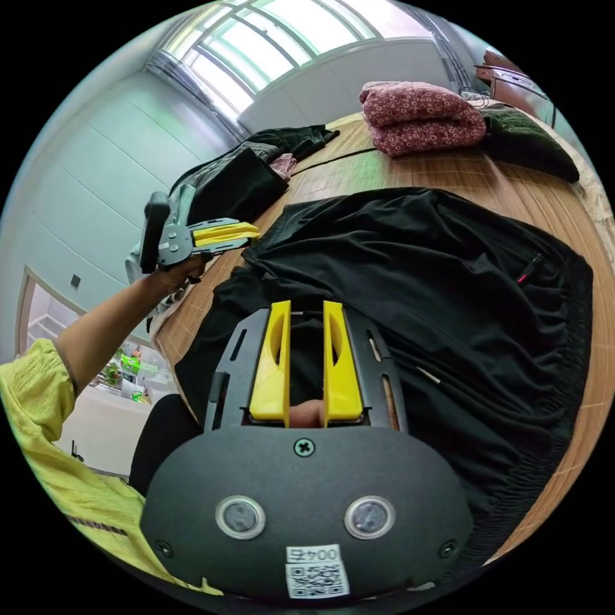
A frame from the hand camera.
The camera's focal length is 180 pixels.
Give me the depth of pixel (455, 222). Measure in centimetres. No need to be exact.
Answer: Around 20 cm
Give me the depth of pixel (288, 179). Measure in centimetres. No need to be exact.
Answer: Around 70 cm
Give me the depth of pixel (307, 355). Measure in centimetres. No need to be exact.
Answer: Around 26 cm
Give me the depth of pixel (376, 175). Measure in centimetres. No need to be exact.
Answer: Around 40 cm
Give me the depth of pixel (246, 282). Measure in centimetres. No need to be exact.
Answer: Around 44 cm
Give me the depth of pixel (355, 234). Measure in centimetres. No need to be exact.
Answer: Around 30 cm
